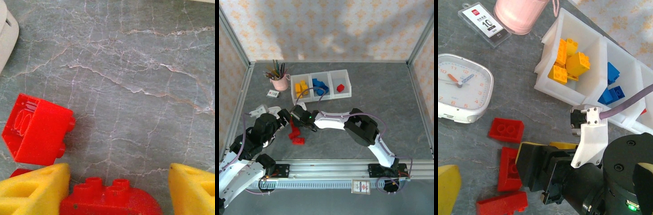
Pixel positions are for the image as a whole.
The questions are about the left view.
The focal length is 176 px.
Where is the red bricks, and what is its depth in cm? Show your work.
Pixel: (37, 130)
Endpoints: (25, 163), (48, 102)
Size in pixels = sqrt((48 - 25)**2 + (163 - 102)**2) = 65 px
True size ~ 3.1 cm
Distance from the camera = focal length * true size / size in pixels = 176 * 3.1 / 65 = 8.4 cm
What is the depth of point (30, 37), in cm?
13.7
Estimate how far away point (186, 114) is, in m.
0.106
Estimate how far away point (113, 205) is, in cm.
7.8
